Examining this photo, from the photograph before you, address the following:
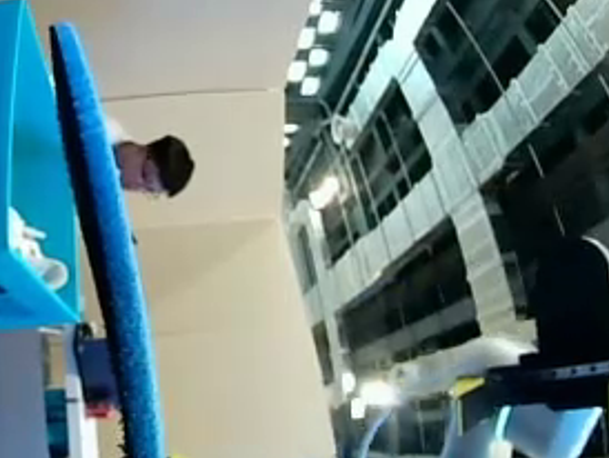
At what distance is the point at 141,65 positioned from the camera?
7.150ft

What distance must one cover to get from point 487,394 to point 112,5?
2.038 metres

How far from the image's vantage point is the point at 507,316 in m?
4.842

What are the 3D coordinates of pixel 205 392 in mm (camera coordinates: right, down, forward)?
(-476, 825, 2238)

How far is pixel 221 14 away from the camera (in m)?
1.994

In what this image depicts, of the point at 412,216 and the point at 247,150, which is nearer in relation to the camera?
the point at 247,150

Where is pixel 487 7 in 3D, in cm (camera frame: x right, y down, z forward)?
(238.3, -260.2, 493.1)

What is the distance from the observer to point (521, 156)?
4854mm

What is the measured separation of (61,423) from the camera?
1464mm

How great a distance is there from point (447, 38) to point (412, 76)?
72.9 centimetres

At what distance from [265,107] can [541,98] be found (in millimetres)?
3233

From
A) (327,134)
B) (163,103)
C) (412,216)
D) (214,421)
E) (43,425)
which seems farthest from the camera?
(327,134)

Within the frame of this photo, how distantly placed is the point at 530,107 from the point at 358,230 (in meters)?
3.560

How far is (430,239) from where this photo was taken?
6.093 metres

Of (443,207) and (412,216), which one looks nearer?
(443,207)

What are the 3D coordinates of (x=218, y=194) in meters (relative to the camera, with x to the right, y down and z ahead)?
(-0.500, -0.204, 2.741)

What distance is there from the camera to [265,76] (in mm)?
2511

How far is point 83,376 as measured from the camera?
1.553m

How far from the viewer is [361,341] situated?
23.876 ft

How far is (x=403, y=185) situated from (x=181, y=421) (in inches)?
202.66

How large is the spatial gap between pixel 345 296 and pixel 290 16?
226.72 inches

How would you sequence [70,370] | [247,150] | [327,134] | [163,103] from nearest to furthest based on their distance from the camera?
[70,370] < [163,103] < [247,150] < [327,134]

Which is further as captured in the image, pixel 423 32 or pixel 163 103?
pixel 423 32
